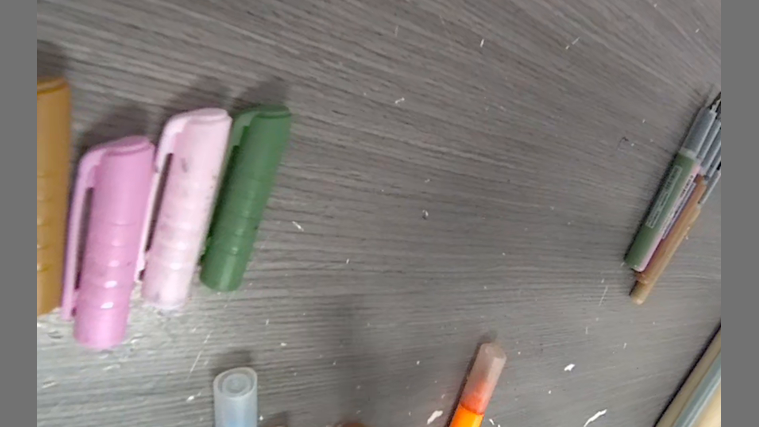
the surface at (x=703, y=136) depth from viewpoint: 0.34 m
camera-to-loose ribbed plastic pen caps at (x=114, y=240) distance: 0.15 m
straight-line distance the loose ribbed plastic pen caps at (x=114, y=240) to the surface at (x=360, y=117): 0.09 m
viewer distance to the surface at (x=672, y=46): 0.29 m
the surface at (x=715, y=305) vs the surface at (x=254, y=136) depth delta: 0.39 m
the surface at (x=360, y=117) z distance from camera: 0.19 m
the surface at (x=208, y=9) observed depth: 0.15 m
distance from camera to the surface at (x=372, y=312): 0.24 m
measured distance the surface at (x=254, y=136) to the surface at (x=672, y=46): 0.25 m
